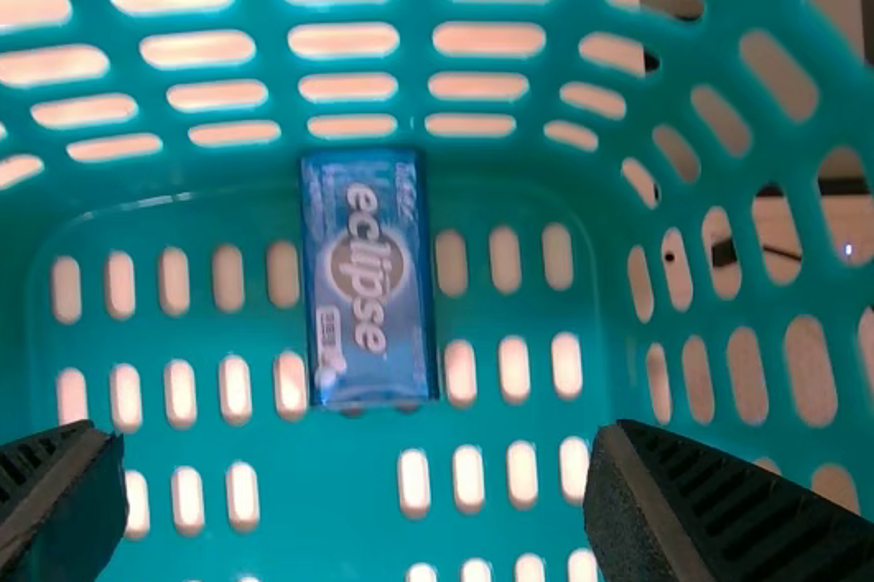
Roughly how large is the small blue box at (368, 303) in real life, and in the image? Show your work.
True span ≈ 7.6 cm
Edges: (360, 150), (374, 402)
Apparent span = √((374 − 360)² + (402 − 150)²) = 252 px
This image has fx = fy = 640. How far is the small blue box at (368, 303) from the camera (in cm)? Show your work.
Distance = focal length × true span / apparent span = 640 × 7.6 / 252 = 19.3 cm
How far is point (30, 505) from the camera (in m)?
0.090
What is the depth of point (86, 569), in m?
0.101
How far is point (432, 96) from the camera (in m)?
0.172
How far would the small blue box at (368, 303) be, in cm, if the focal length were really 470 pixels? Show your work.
Distance = focal length × true span / apparent span = 470 × 7.6 / 252 = 14.2 cm
